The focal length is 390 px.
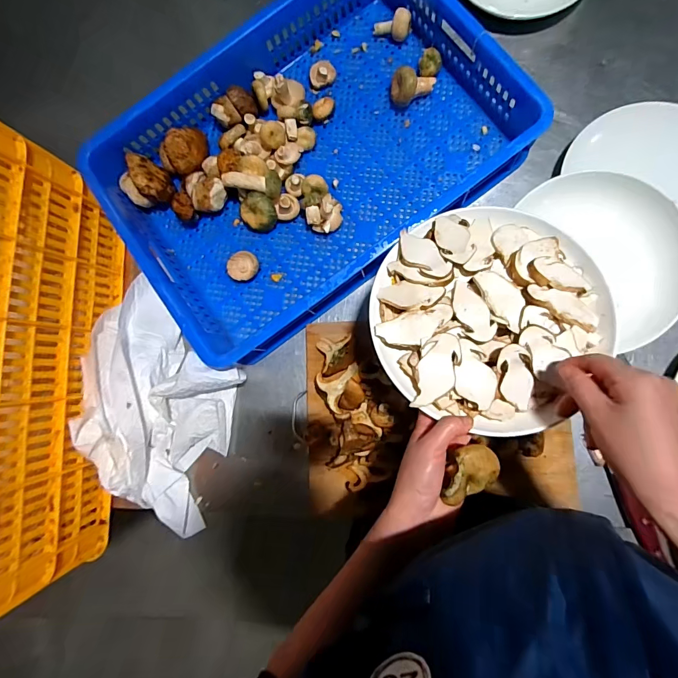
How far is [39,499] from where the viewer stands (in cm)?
54.0

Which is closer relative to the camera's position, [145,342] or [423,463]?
[423,463]

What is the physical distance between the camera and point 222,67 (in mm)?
580

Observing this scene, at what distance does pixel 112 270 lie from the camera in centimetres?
65.1

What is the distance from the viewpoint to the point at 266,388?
629mm

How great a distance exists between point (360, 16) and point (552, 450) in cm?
76.2

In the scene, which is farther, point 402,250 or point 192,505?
point 192,505

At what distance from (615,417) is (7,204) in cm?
66.5

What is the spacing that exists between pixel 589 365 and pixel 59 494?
0.66 m

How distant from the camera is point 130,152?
1.939 ft

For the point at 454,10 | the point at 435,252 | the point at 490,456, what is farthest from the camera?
the point at 454,10

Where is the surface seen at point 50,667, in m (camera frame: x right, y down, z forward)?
(-0.972, 1.104, 1.479)

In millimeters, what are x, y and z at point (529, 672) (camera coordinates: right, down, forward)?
(89, 153, 187)

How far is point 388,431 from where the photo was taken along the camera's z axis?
21.53 inches

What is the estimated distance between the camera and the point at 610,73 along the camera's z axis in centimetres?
57.5

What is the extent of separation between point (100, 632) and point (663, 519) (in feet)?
6.14

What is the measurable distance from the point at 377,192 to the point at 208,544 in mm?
1627

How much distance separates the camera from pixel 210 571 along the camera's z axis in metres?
1.69

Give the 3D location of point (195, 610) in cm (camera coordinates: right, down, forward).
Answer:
(-55.5, 105.2, 165.3)

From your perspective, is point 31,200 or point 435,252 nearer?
point 435,252

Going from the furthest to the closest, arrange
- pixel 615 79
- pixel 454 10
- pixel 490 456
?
pixel 615 79 > pixel 454 10 > pixel 490 456

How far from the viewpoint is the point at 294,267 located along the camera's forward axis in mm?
615

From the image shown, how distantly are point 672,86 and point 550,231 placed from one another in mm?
455
